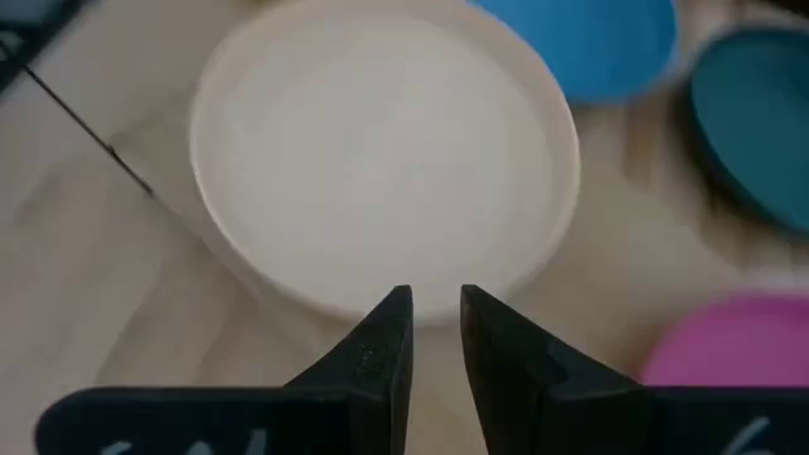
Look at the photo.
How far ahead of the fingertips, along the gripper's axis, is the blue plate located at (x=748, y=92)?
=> About 10.0 in
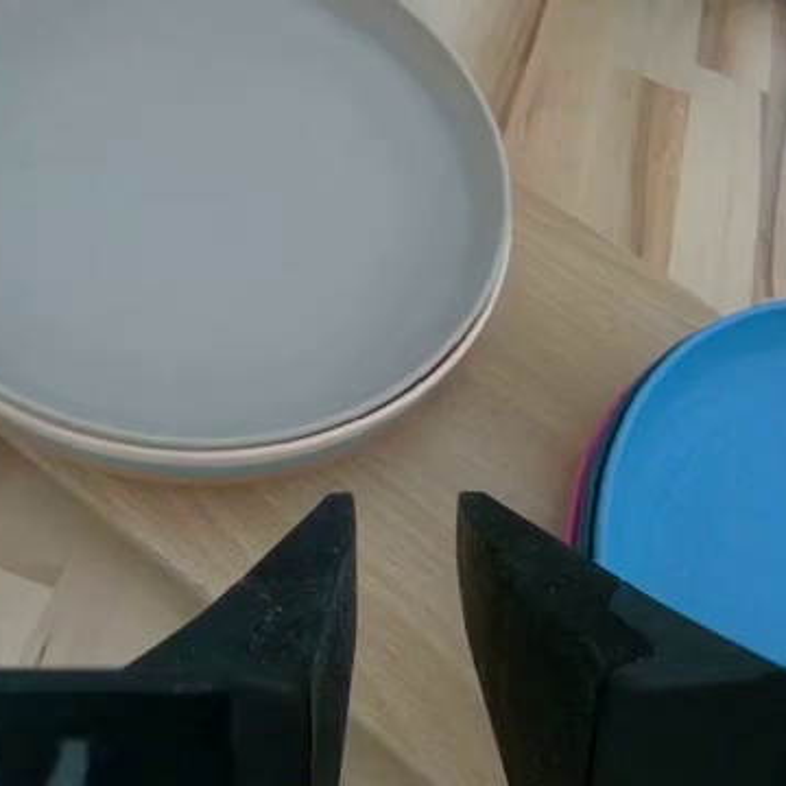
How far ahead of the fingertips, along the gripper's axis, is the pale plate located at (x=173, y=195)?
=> About 5.3 in
